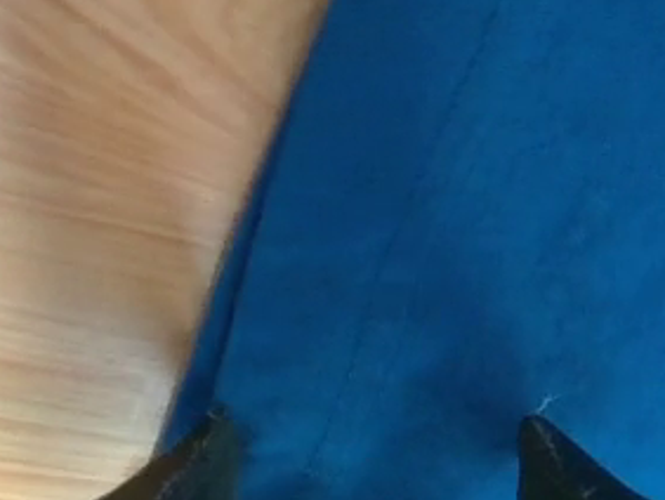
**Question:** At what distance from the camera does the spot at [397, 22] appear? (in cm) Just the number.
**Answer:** 10.9

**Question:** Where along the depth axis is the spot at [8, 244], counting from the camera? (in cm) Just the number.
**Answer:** 12.2

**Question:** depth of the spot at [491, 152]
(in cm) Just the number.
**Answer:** 12.2

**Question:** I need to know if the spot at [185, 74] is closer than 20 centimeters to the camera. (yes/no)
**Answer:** Yes

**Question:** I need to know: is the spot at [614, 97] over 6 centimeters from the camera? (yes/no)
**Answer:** Yes

